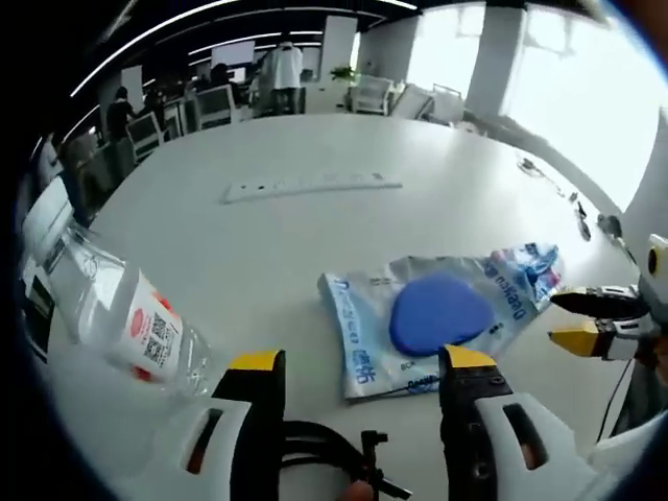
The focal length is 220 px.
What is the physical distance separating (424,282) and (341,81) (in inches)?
136.67

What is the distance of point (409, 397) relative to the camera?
147 millimetres

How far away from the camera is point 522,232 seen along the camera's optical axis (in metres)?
0.33

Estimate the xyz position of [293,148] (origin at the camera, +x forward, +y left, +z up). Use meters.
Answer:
(0.446, 0.137, 0.244)

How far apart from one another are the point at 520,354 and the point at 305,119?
838mm

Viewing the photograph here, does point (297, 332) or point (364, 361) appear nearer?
point (364, 361)

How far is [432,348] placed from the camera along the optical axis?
0.547ft

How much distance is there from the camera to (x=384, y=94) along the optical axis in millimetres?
2445

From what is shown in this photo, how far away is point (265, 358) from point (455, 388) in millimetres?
85

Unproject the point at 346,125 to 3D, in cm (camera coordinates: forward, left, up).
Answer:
(61.6, 2.7, 41.6)

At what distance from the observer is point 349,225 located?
27.7 cm

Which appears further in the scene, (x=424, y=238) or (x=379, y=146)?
(x=379, y=146)

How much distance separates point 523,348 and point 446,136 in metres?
0.80

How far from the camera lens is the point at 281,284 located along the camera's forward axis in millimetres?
208

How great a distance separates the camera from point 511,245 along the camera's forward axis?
0.29 metres

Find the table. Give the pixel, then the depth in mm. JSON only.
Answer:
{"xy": [312, 239], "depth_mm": 254}

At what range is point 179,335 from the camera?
9.5cm

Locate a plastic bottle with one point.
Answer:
(125,318)

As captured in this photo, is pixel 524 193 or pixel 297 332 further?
pixel 524 193
